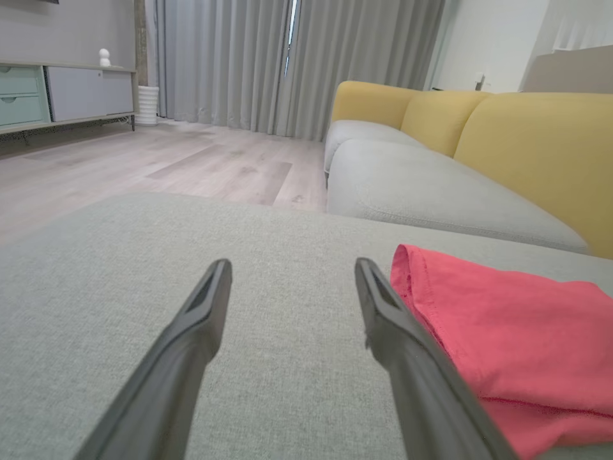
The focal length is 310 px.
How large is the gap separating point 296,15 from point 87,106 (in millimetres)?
2276

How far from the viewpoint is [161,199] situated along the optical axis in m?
0.459

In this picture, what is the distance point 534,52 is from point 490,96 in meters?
0.426

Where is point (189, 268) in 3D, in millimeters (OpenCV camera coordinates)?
(-110, 36, 288)

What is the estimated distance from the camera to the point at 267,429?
0.169 meters

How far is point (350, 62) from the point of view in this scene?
337.2 cm

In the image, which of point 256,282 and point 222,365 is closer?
point 222,365

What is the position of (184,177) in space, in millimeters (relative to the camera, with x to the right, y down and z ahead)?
(-696, -301, 1753)

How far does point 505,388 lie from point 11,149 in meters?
2.502

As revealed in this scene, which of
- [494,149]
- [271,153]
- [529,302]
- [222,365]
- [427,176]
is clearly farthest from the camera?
[271,153]

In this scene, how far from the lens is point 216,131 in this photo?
129.34 inches

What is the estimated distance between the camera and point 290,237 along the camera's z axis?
0.375 metres

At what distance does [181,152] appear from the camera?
227.1 centimetres

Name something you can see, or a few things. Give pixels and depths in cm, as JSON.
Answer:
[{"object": "grey curtains", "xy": [266, 63], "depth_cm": 344.4}]

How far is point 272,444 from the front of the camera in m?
0.162

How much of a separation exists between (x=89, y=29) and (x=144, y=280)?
3.102 m

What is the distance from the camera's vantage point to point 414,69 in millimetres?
3364

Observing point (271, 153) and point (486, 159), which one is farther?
point (271, 153)
